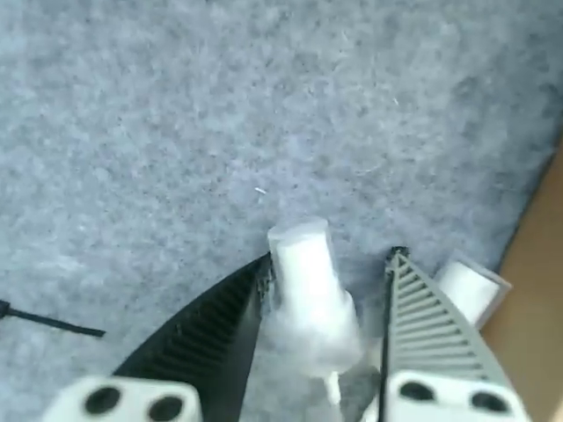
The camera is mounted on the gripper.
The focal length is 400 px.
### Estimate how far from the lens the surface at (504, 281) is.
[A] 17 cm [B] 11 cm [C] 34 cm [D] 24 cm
[B]

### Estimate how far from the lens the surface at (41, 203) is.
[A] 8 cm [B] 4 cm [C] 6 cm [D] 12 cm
[D]

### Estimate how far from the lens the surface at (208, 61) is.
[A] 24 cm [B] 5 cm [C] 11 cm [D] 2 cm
[C]

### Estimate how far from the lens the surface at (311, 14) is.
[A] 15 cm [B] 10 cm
[B]

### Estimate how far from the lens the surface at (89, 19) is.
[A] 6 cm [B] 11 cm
[B]

